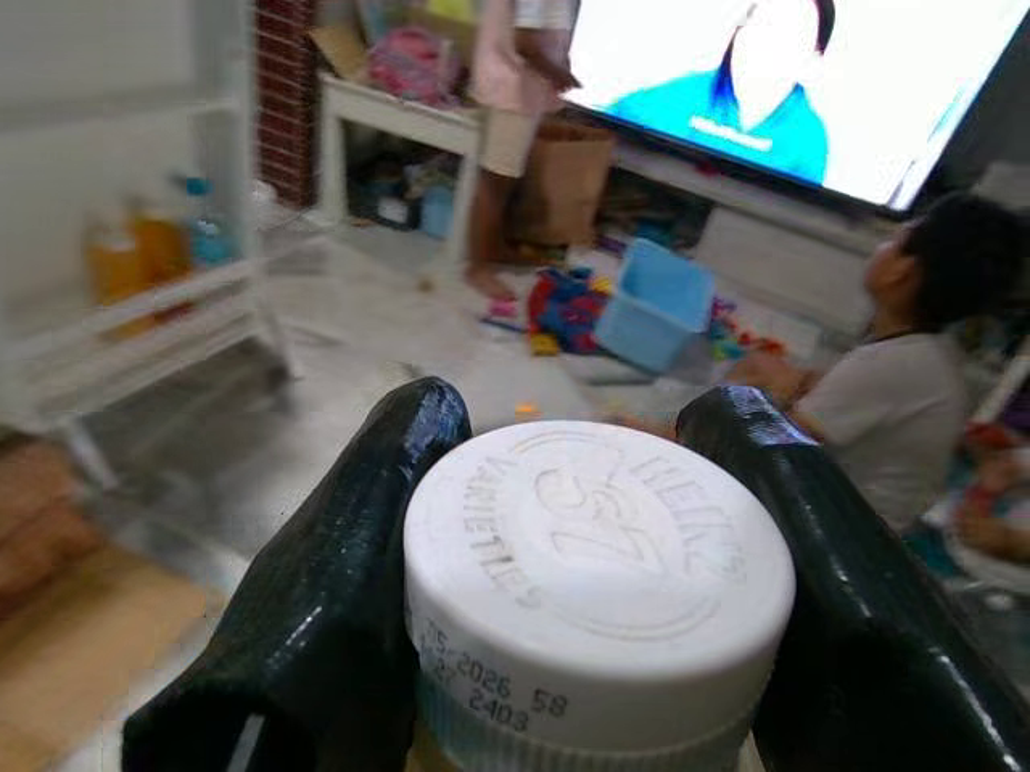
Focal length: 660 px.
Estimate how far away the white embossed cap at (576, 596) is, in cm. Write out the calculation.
Real size ≈ 3.4 cm
Edges: (407, 596), (792, 596)
Size in the image = 792 − 407 = 385 px
Distance from the camera = focal length × real size / size in the image = 660 × 3.4 / 385 = 5.8 cm
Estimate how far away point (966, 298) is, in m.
0.979
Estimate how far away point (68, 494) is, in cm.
85.2
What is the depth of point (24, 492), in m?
0.800
